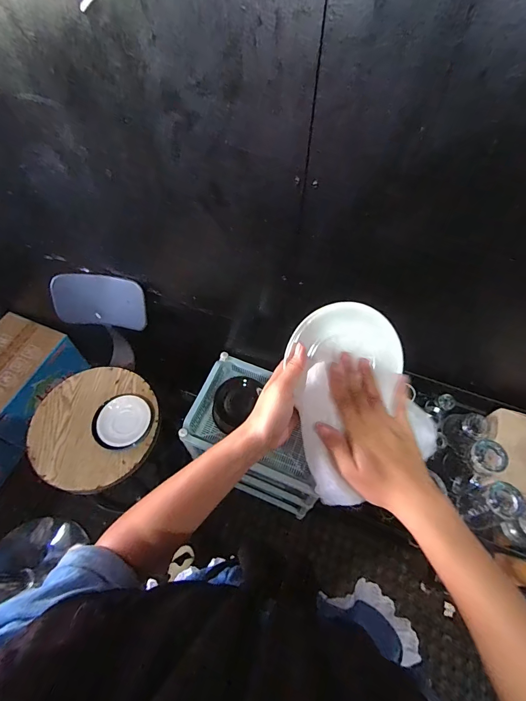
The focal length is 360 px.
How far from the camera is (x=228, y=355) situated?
3.549 feet

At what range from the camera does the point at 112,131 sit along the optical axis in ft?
1.929

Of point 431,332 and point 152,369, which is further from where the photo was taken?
point 152,369

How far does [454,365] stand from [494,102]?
54.5cm

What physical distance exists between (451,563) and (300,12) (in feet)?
1.864

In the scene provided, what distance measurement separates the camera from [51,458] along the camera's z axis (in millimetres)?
949

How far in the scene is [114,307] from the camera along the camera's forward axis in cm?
100.2

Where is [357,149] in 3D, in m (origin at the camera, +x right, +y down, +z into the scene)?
(0.127, -0.270, 0.486)

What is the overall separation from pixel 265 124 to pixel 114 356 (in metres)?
0.860

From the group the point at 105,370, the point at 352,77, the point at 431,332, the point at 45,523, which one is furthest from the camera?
the point at 45,523

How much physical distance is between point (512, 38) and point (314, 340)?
345 mm

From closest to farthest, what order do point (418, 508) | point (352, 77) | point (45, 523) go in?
point (418, 508) → point (352, 77) → point (45, 523)

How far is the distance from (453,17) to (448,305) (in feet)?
1.612

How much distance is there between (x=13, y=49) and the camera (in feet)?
1.741

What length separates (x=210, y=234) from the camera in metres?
0.808

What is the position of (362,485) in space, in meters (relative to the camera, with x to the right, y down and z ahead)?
(0.100, 0.136, 0.363)

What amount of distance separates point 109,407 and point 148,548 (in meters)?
0.658

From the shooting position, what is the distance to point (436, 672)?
463 mm

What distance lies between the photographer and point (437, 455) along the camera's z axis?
81.8cm

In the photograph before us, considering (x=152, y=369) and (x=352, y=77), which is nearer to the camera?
(x=352, y=77)

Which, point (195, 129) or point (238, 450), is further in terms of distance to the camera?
point (195, 129)

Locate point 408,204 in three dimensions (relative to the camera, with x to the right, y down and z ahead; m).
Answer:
(0.219, -0.219, 0.544)

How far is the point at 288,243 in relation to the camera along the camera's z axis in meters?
0.656
